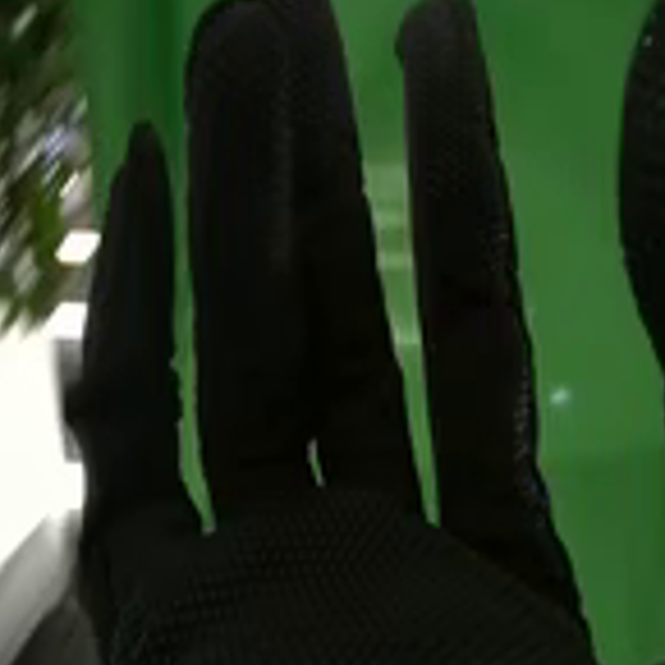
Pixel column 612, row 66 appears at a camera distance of 1.1m.
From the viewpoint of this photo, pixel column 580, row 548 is 1.3m away.
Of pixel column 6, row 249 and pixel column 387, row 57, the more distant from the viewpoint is pixel column 6, row 249.
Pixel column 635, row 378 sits 1.2m from the camera.
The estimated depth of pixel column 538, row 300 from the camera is 1.2m.
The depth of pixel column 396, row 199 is 1.3m.
